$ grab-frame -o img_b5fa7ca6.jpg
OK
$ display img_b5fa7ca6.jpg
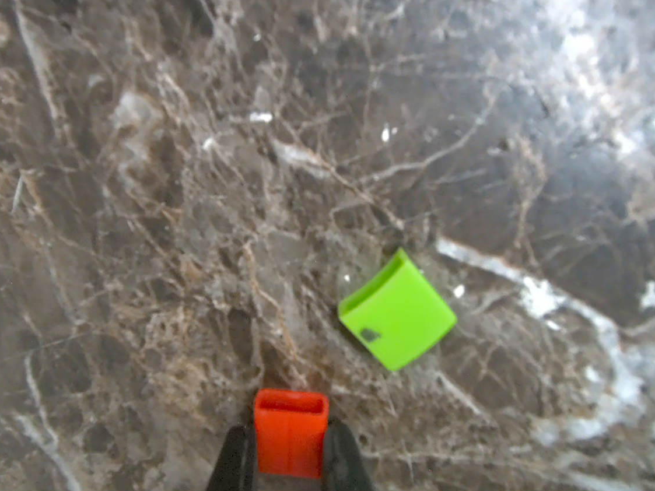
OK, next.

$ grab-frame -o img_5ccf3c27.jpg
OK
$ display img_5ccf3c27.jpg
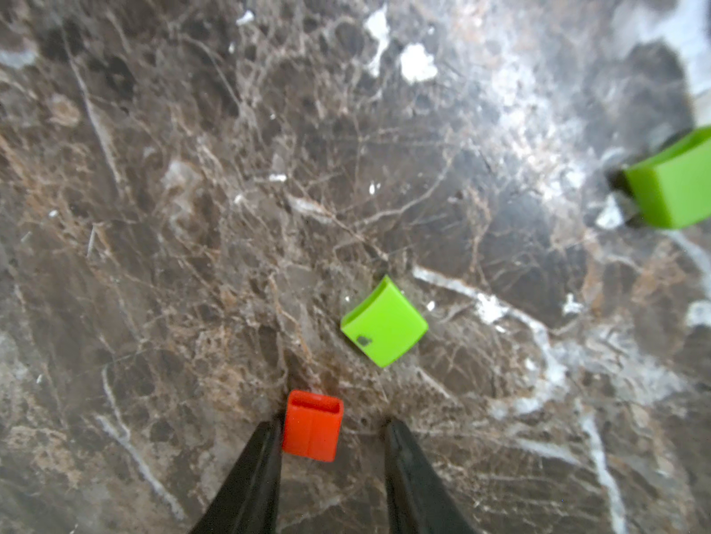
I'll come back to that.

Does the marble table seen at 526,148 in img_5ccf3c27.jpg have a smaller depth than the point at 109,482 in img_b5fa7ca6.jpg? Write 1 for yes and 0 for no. 1
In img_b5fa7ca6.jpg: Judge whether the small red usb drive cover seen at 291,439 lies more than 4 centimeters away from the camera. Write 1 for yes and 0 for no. 1
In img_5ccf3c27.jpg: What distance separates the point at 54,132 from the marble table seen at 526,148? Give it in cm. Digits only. 13.0
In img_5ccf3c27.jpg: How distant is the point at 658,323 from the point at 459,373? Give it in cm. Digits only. 5.6
